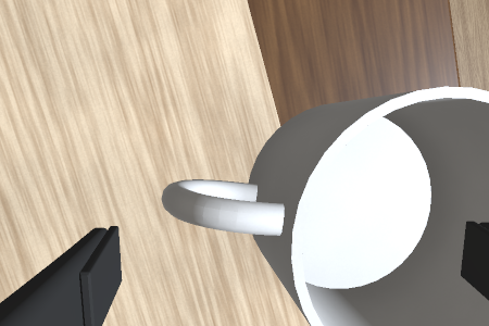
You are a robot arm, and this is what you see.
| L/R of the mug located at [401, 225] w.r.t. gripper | right |
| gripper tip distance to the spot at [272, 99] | 10.8 cm |
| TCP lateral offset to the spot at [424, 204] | 7.4 cm right |
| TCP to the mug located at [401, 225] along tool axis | 9.7 cm |
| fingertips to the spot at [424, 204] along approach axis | 9.9 cm |
